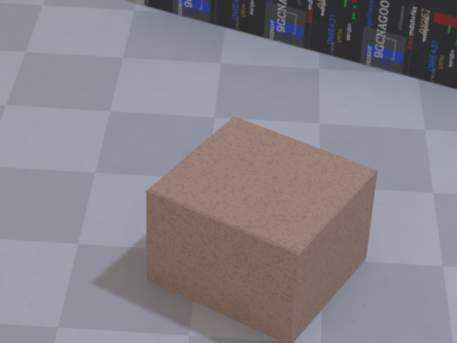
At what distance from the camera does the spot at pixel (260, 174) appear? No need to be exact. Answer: 48 cm.
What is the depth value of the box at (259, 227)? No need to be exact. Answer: 45 cm.
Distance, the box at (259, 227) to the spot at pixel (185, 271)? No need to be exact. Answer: 4 cm.
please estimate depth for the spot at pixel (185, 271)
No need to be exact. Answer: 48 cm.
